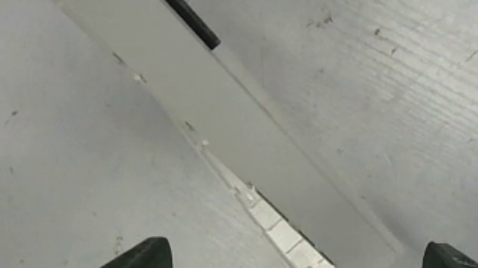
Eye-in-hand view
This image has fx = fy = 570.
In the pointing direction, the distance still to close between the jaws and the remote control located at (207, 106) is 3.1 cm.
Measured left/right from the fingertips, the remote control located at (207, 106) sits 2.3 cm left.
